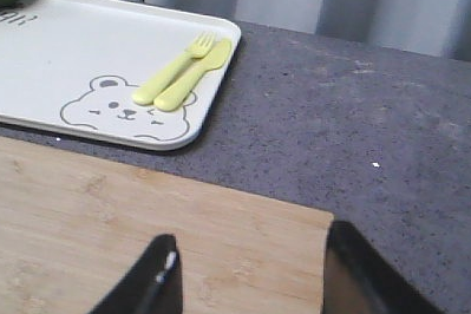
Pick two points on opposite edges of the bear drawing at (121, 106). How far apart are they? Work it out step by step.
Actual span ≈ 10.5 cm
Endpoints: (79, 97), (188, 122)
Span in pixels = √((188 − 79)² + (122 − 97)²) = 112 px
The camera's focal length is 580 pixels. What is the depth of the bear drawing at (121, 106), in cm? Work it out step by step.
Distance from the camera = focal length × actual span / span in pixels = 580 × 10.5 / 112 = 54.4 cm
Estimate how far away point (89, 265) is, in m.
0.358
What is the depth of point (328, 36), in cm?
73.5
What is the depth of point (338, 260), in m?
0.098
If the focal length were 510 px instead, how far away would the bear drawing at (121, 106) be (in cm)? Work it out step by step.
Distance from the camera = focal length × actual span / span in pixels = 510 × 10.5 / 112 = 47.8 cm
